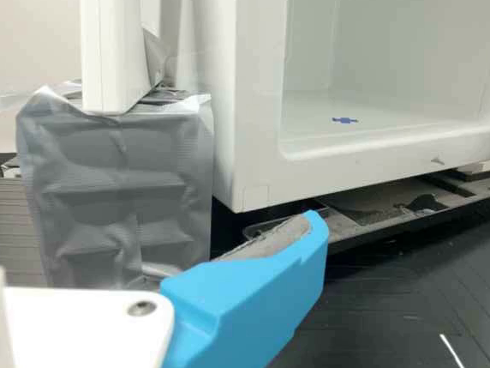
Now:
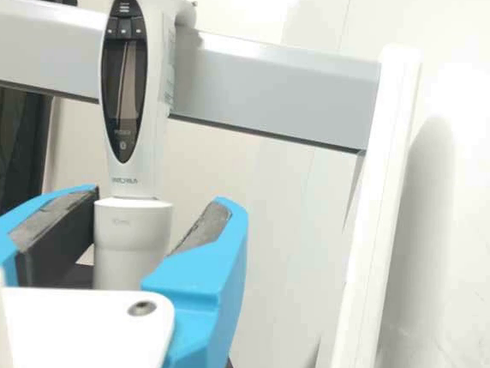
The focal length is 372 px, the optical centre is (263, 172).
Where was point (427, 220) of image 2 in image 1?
out of view
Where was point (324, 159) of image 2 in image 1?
out of view
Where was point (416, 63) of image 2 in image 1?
out of view
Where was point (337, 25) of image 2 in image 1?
out of view
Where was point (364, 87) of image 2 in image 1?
out of view
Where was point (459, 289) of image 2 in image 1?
out of view
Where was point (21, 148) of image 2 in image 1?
out of view
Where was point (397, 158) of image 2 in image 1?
out of view
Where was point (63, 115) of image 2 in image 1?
out of view
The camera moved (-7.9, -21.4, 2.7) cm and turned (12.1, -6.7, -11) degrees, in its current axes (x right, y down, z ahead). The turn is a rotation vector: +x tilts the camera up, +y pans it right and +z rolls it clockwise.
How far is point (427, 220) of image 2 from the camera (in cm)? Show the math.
Same point in image 1: out of view, so can't triangulate
Depth by eye ≈ 22.5 cm
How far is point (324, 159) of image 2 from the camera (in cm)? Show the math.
Same point in image 1: out of view, so can't triangulate
Depth by eye ≈ 33.1 cm
